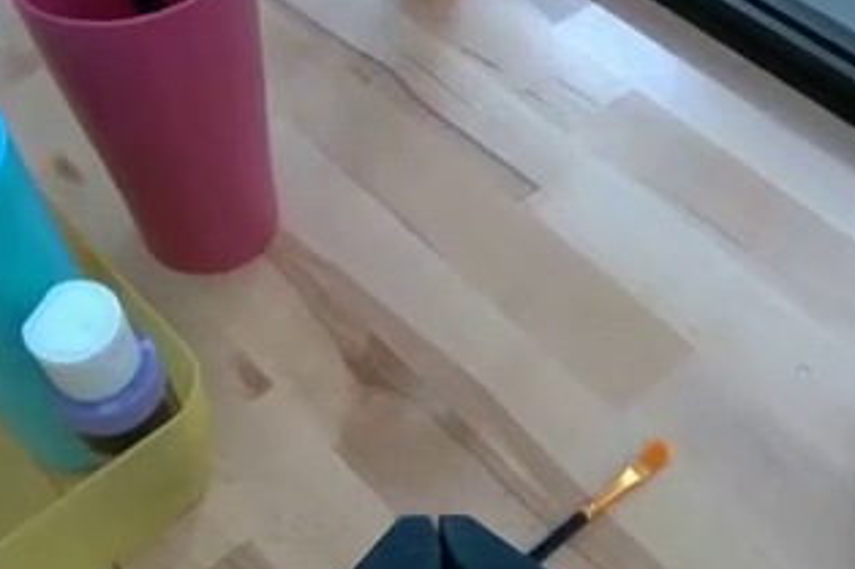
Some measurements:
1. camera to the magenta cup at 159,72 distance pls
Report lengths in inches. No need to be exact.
About 11 in.
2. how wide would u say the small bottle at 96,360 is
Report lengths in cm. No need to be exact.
I'd say 3 cm.
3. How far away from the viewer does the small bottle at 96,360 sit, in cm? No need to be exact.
The small bottle at 96,360 sits about 23 cm away.
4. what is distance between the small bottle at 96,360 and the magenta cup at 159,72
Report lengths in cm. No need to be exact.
Somewhere around 10 cm.
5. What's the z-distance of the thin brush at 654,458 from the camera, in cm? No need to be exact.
It's 32 cm away.
